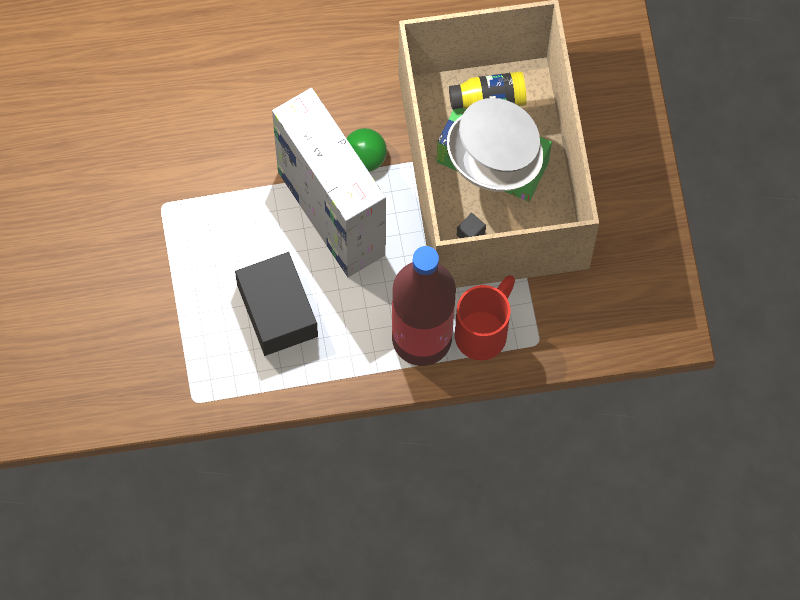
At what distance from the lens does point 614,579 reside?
4.135 metres

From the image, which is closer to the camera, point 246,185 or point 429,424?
point 246,185

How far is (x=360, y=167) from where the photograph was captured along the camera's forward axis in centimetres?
340.5

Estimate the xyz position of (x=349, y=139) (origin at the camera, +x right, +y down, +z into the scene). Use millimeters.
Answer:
(-64, -204, 3591)

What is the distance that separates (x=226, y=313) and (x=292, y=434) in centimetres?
66.4

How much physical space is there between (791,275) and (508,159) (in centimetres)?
91.8

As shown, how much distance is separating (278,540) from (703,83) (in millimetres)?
975

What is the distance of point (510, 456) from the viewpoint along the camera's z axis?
4193 millimetres

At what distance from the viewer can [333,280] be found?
358.1 cm

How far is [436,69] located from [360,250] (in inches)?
11.58

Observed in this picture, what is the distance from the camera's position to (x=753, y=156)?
14.262 ft

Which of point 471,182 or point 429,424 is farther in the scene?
point 429,424

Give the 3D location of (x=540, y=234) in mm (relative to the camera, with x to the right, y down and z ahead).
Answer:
(171, -80, 3434)

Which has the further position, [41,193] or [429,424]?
[429,424]

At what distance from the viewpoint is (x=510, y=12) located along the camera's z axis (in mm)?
3523

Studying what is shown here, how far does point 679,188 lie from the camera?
3624mm

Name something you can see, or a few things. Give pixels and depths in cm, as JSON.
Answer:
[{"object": "bottle", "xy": [489, 89], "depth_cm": 354.2}]

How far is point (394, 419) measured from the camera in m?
4.210
